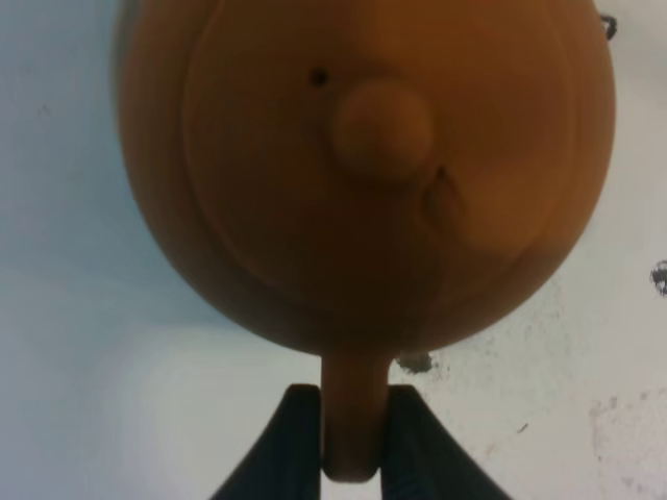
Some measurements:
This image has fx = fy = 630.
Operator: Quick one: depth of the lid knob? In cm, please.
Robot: Depth: 9.4 centimeters.
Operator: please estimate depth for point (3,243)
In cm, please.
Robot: Depth: 15.7 centimeters.
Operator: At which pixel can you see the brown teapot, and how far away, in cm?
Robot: (365,177), 9.6 centimeters
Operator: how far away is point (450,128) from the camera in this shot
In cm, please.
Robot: It's roughly 9.6 centimeters from the lens.
